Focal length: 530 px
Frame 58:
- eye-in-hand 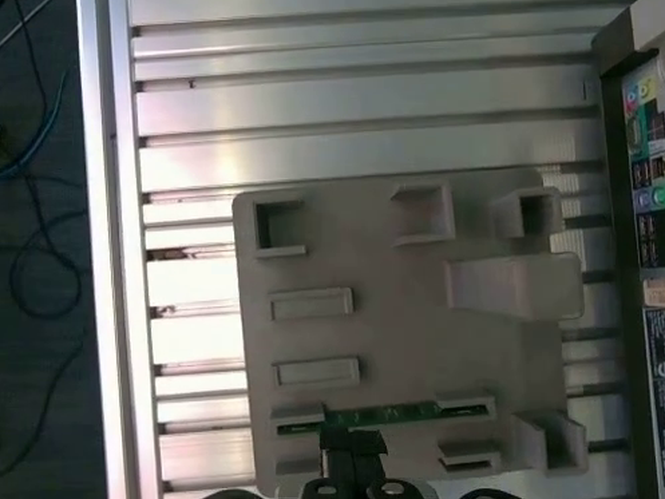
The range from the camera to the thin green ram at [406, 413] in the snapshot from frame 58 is 35.5 cm.
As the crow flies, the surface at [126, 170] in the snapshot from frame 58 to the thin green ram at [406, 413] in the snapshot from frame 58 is 25.3 cm.
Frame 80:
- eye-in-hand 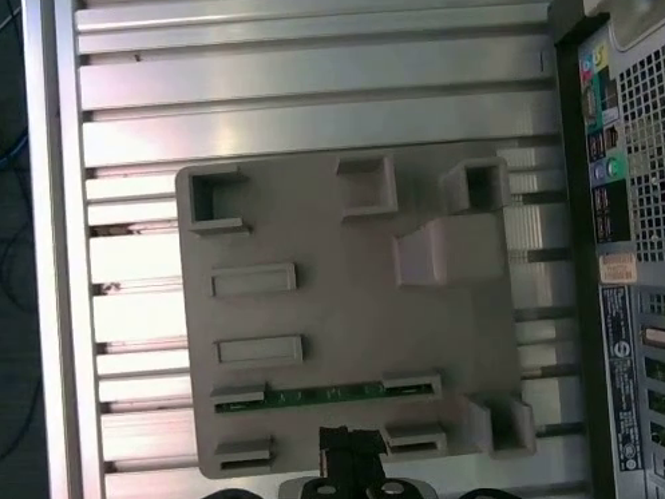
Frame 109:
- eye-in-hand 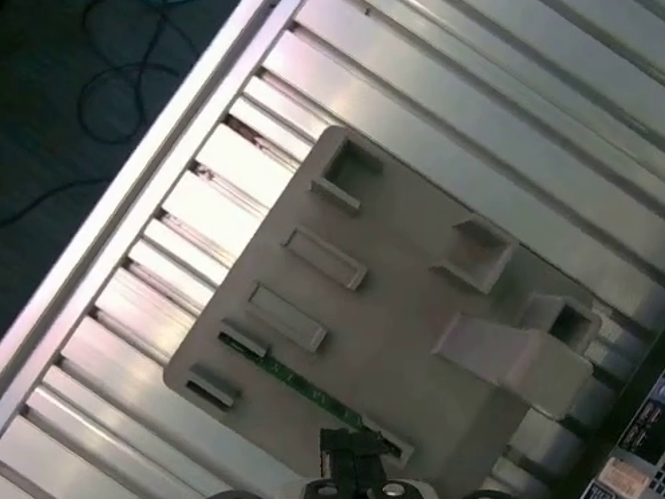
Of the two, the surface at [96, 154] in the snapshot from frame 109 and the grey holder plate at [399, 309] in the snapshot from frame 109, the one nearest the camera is the grey holder plate at [399, 309] in the snapshot from frame 109.
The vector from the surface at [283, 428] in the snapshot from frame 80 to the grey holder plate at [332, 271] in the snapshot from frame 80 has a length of 10.8 cm.
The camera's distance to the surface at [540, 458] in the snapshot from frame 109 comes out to 36.1 cm.
